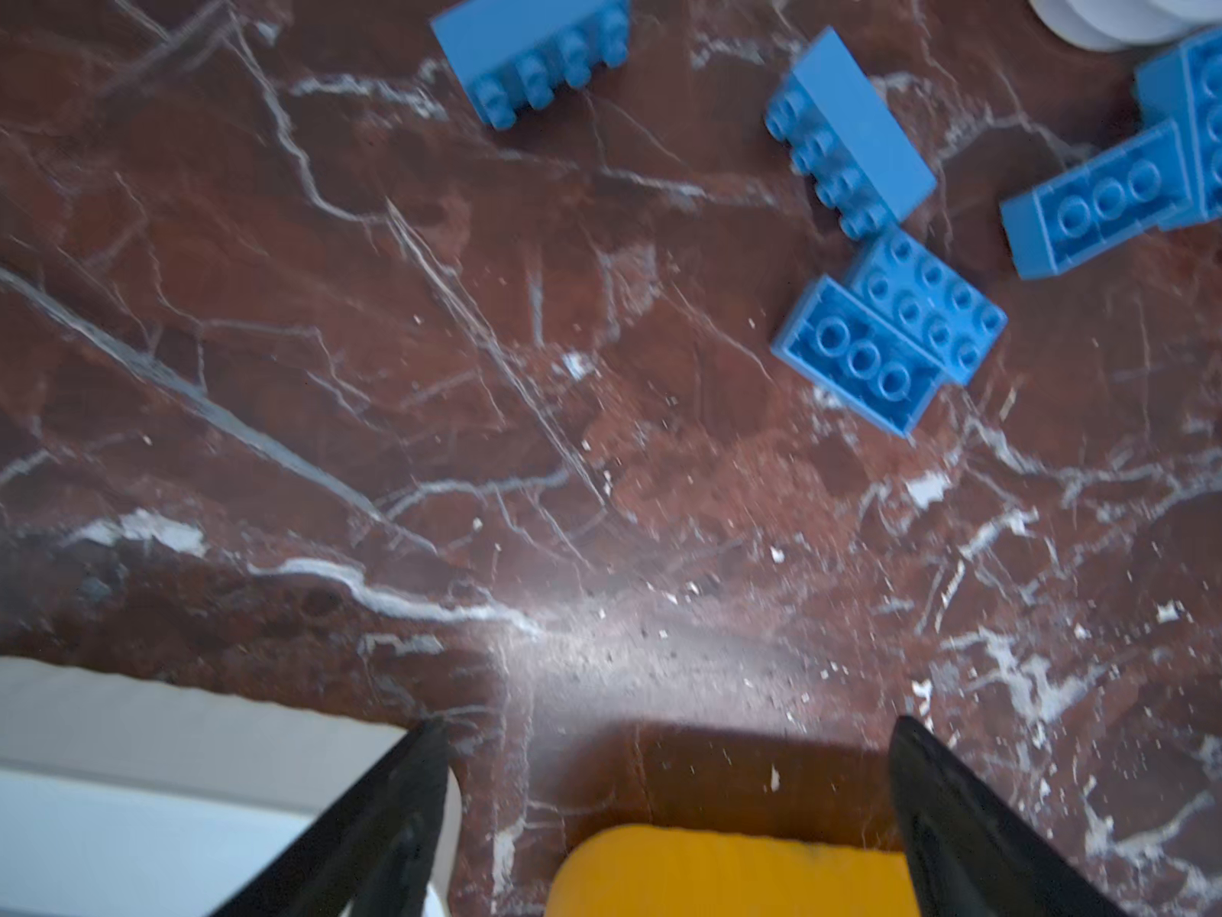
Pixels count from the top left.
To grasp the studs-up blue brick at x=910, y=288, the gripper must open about 1.3 inches.
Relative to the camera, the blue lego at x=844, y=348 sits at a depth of 8.2 inches.
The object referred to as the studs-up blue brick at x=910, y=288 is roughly 2.7 inches long.
